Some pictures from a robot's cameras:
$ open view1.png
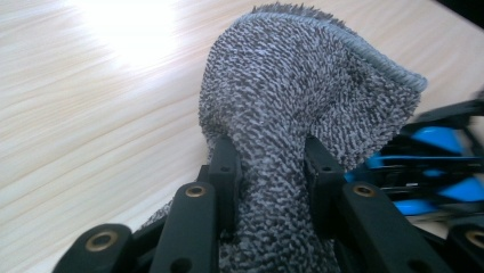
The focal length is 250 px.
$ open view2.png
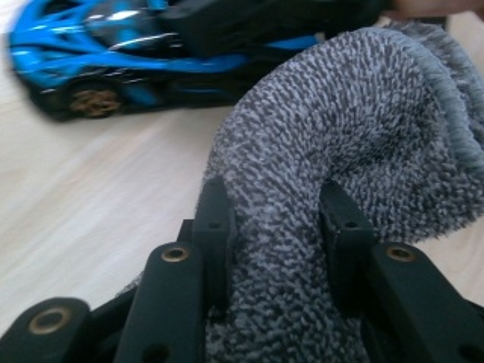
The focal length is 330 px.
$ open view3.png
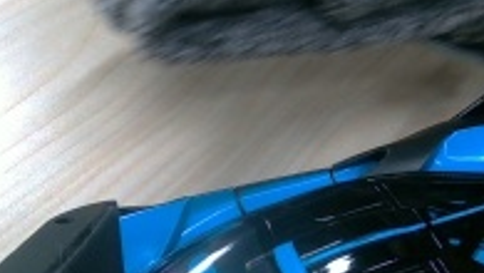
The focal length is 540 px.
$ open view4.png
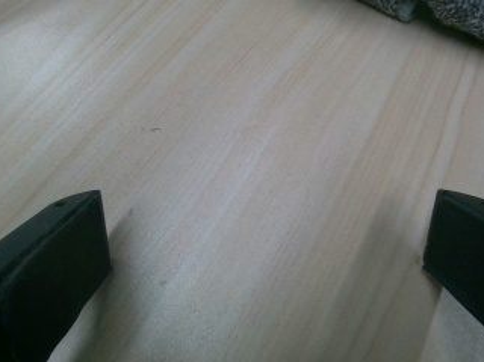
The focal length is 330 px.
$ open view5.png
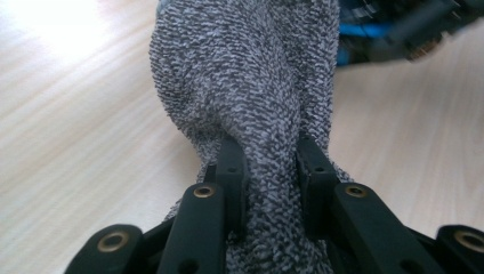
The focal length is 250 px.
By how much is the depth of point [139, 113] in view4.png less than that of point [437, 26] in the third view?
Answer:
2.2 cm
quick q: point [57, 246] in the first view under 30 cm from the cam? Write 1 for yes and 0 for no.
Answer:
1
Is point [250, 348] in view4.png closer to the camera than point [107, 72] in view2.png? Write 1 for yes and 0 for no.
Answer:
1
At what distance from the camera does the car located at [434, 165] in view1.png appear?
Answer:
approx. 15.1 cm
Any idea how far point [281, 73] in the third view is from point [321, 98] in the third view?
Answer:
approx. 1.8 cm
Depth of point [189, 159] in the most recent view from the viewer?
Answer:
approx. 17.0 cm
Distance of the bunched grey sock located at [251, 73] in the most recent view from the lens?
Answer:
approx. 8.6 cm
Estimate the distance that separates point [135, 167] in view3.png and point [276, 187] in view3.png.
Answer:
approx. 5.6 cm
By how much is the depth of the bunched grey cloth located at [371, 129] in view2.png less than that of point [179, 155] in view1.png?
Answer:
8.5 cm
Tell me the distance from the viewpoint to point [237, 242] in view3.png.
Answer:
approx. 10.6 cm
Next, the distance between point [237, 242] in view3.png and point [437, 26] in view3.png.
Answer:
approx. 8.3 cm
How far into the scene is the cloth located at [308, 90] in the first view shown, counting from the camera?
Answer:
approx. 9.3 cm
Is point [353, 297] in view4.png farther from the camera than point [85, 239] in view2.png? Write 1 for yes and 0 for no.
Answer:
0
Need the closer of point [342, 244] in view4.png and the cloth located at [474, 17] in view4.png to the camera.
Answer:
point [342, 244] in view4.png
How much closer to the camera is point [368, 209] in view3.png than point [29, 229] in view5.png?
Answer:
2.9 cm
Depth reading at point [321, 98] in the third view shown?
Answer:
approx. 18.8 cm
